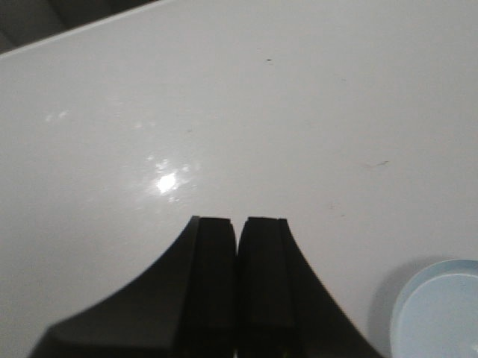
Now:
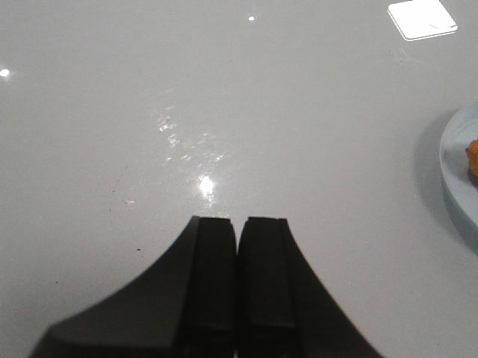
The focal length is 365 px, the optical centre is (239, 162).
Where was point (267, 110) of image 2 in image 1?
hidden
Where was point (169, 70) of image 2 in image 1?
[112, 257]
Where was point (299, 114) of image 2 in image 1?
hidden
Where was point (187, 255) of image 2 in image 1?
on the gripper
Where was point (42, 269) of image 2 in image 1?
out of view
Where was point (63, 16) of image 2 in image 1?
out of view
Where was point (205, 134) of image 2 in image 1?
hidden
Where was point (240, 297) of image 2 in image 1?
on the gripper
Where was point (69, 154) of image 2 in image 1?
out of view
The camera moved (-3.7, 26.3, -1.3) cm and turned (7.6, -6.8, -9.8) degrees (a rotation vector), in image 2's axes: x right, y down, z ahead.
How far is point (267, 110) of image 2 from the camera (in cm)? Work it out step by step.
Match in image 1: hidden, so can't triangulate
Estimated depth ≈ 40.7 cm
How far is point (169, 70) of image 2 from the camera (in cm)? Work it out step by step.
Match in image 1: (112, 257)
Lens distortion: small
Without the rotation = (112, 257) rotated by (-7.6, 6.8, 9.8) degrees = (136, 286)
Disparity in y = 286 - 70 = 216 px
Pixels from centre = 286 - 162 = 124 px
Depth = (focal length × move down - pixels from centre × move ahead) / disparity = (365 × 26.3 - 124 × (-1.3)) / 216 = (9599.5 - (-161.2)) / 216 = 9760.7 / 216 = 45.2 cm
